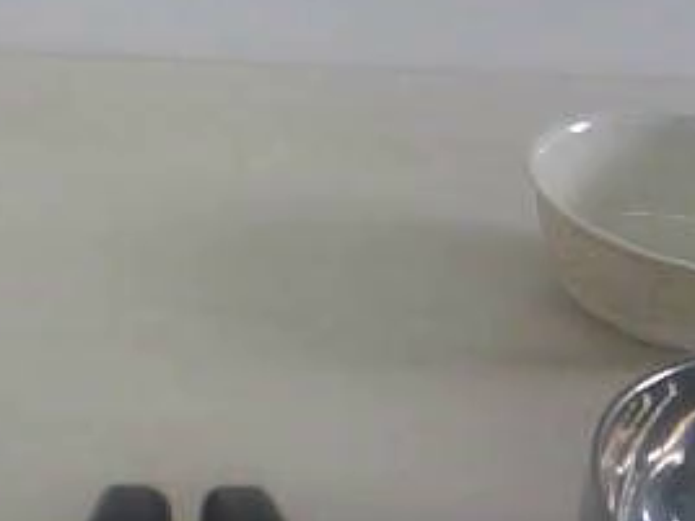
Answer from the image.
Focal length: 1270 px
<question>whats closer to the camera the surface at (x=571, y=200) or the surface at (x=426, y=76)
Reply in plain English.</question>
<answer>The surface at (x=571, y=200) is in front.</answer>
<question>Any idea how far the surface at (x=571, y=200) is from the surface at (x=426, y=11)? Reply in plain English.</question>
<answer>I get 20.4 centimeters.</answer>
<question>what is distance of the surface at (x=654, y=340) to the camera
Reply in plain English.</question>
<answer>Roughly 48.7 centimeters from the viewpoint.</answer>
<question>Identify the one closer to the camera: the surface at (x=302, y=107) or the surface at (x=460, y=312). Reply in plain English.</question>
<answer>It looks like the surface at (x=460, y=312) is nearer.</answer>
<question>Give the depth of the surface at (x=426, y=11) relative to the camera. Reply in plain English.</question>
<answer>It's about 69.0 centimeters away.</answer>
